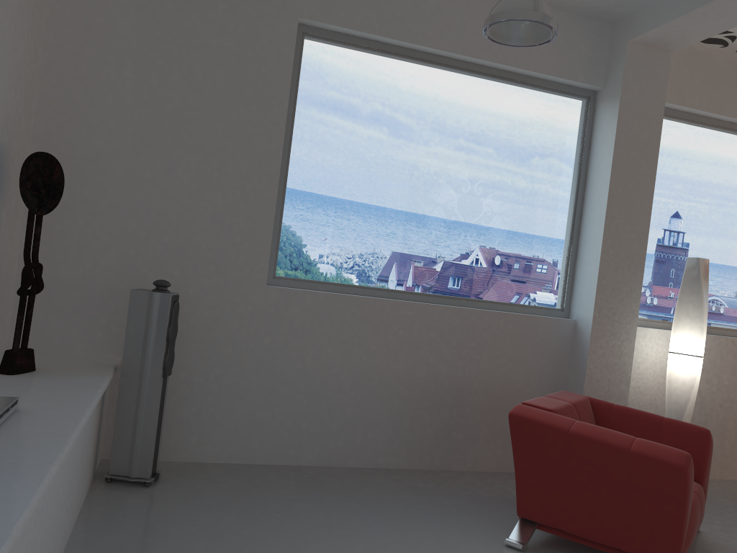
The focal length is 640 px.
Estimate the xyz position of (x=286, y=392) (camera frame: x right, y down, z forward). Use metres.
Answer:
(-0.56, 0.78, 4.33)

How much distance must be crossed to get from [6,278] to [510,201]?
3.44 m

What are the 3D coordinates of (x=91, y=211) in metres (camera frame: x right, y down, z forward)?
(-1.72, -0.40, 3.95)

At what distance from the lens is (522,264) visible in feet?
16.2

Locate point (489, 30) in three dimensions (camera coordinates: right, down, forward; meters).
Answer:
(0.64, -1.30, 3.37)

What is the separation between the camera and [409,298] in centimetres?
465

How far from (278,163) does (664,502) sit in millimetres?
2984

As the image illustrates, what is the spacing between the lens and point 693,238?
5364mm

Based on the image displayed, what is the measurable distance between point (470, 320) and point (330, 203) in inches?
52.2

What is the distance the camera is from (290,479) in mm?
4079

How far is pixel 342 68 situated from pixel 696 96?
9.56 ft

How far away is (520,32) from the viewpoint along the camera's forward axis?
3.48m

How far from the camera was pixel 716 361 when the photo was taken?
17.5 feet

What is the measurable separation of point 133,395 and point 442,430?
2.19 meters

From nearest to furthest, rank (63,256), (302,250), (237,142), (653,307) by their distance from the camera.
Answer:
(63,256), (237,142), (302,250), (653,307)

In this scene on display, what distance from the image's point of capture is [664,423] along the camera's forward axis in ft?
13.0

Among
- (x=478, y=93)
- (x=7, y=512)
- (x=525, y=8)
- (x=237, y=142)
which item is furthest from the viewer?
(x=478, y=93)

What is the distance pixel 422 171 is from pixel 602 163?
1.39 m

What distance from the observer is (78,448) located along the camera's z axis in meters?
2.86

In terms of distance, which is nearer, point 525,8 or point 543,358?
point 525,8

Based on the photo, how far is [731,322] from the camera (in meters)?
5.51

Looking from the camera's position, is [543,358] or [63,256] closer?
[63,256]
